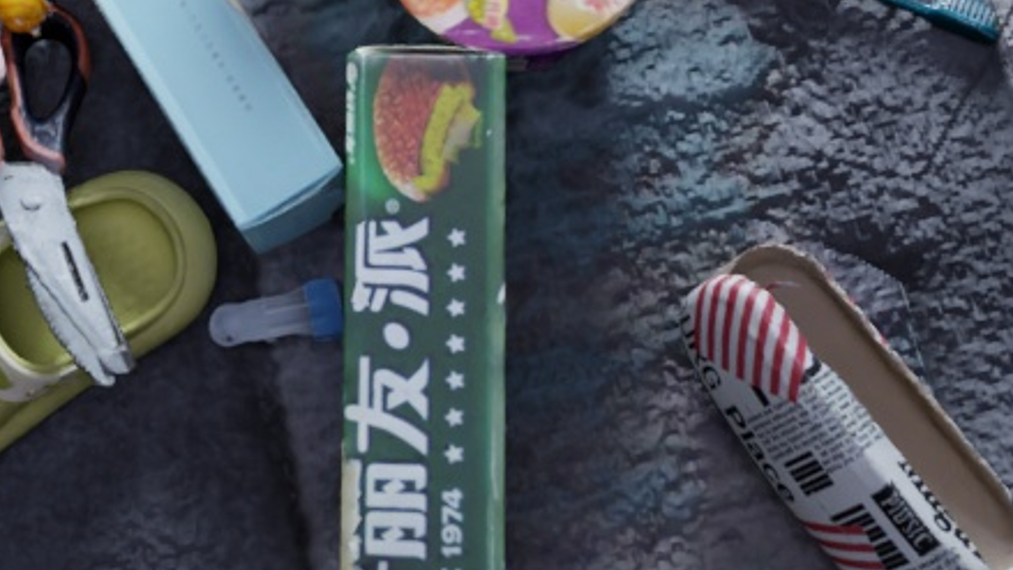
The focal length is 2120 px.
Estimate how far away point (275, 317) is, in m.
0.872
